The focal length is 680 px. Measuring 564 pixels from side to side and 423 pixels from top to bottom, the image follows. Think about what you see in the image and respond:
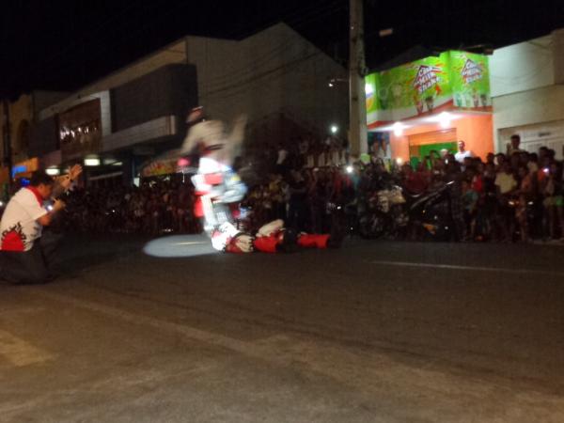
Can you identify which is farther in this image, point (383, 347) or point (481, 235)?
point (481, 235)

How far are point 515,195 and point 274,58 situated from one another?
18868 millimetres

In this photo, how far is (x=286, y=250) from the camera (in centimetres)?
1166

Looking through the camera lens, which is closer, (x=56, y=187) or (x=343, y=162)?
(x=56, y=187)

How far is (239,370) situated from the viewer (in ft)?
15.8

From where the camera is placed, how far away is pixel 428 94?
18.6 metres

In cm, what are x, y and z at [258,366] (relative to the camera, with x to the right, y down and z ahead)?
(-17, 112, 490)

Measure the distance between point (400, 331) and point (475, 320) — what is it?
2.45 feet

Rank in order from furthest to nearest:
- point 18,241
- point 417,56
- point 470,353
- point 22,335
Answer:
point 417,56
point 18,241
point 22,335
point 470,353

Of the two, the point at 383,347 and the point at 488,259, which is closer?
the point at 383,347

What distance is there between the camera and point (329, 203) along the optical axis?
1569 centimetres

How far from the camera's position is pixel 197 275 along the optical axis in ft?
31.1

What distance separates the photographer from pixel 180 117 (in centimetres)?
2852

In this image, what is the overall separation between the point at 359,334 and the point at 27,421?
276 cm

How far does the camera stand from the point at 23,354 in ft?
18.4

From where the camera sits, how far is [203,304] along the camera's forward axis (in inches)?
289

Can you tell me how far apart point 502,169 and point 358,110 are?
5.36m

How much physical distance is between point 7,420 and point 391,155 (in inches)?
740

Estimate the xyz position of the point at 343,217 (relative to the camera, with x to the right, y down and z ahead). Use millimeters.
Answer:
(1402, 139, 15383)

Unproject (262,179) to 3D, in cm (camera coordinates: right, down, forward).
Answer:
(-54, -90, 1880)

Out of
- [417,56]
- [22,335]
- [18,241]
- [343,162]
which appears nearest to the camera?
[22,335]

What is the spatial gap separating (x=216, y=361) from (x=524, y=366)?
219 centimetres

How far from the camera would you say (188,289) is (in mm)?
8398
